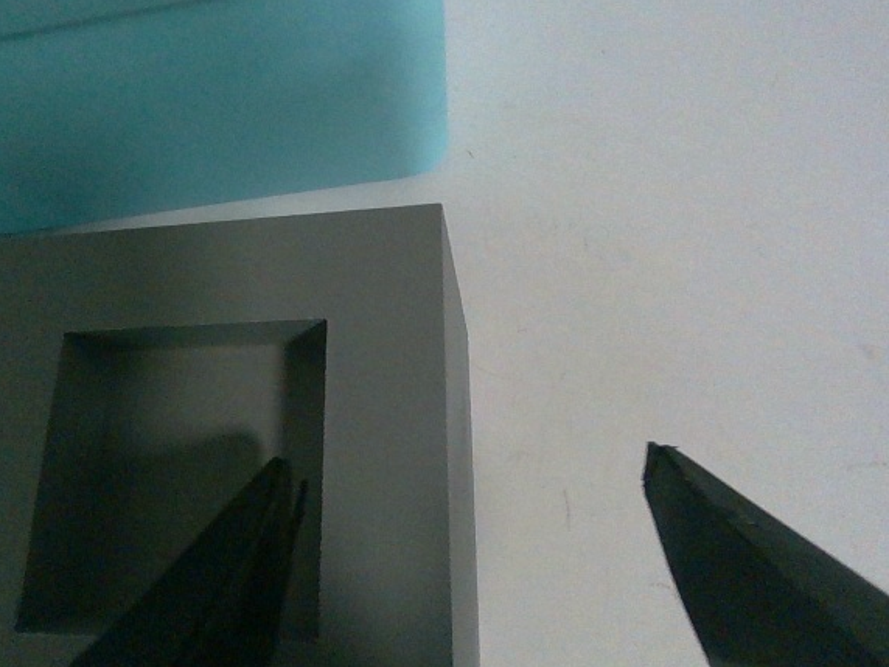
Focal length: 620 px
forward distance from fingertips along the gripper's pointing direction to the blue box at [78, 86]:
8 cm
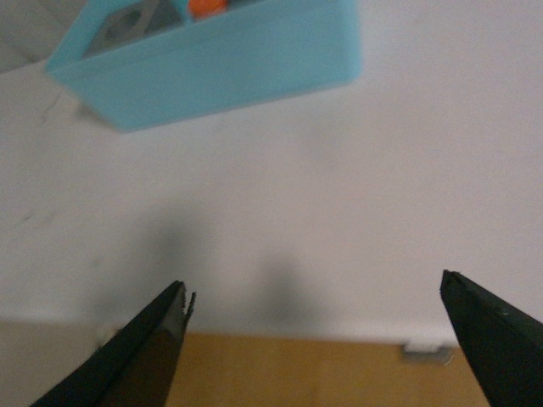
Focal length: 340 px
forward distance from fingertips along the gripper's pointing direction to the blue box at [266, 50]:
24 cm
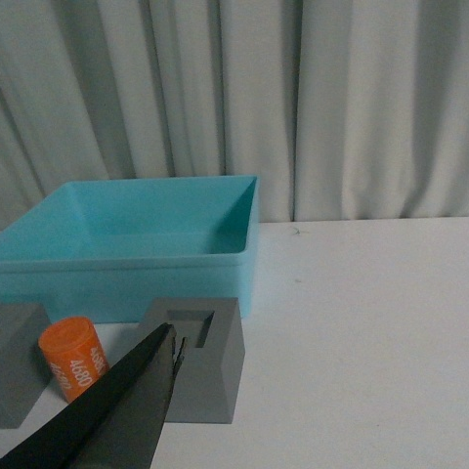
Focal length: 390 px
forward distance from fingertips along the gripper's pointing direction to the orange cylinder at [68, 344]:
18 cm
